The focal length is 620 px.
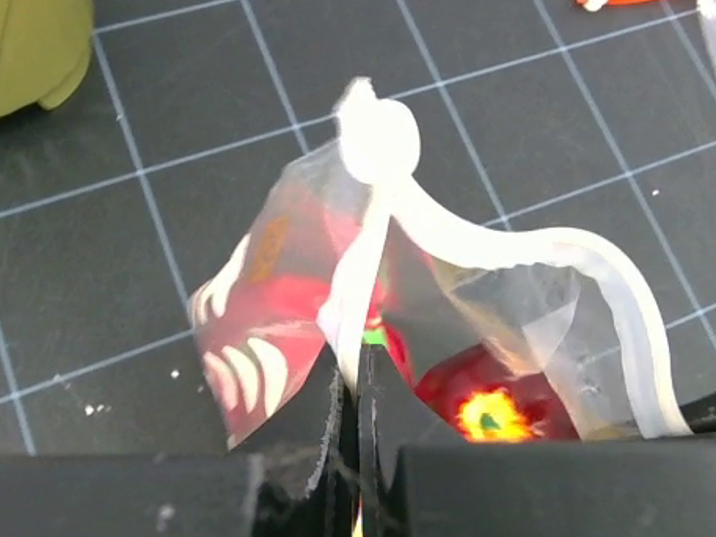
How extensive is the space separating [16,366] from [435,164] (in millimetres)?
286

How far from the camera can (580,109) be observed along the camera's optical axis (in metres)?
0.45

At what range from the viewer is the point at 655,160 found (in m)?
0.44

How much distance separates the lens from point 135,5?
426 millimetres

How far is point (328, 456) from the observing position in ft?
0.26

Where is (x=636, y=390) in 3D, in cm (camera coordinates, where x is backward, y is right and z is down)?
(-16.2, 7.5, 3.3)

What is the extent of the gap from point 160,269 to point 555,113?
293 mm

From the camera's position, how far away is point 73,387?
350 mm

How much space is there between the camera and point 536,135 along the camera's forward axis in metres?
0.44

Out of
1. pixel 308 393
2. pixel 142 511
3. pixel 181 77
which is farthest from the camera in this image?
pixel 181 77

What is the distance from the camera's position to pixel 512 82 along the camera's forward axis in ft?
1.47

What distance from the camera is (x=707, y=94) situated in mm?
467

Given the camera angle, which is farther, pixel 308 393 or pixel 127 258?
pixel 127 258

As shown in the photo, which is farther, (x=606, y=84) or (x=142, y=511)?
(x=606, y=84)

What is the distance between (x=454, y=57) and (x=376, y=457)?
0.41 metres

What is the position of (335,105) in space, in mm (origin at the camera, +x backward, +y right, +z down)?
(-423, -15, -110)

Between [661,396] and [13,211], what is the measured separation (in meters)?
0.37

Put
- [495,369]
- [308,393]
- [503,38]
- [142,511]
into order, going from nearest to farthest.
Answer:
[142,511]
[308,393]
[495,369]
[503,38]

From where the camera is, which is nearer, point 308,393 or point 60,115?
point 308,393

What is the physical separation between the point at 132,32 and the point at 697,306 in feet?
1.40

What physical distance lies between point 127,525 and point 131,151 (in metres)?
0.40

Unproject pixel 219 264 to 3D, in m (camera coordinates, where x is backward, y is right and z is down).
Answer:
(-0.382, -0.085, -0.002)

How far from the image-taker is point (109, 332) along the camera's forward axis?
36.2 centimetres
